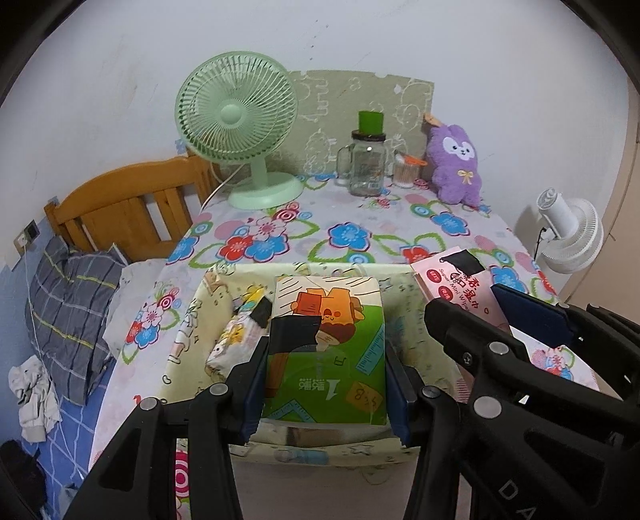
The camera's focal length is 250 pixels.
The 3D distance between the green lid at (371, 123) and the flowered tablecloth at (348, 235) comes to 9.4 inches.
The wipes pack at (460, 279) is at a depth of 4.4 inches.
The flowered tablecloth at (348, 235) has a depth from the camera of 16.0 inches.
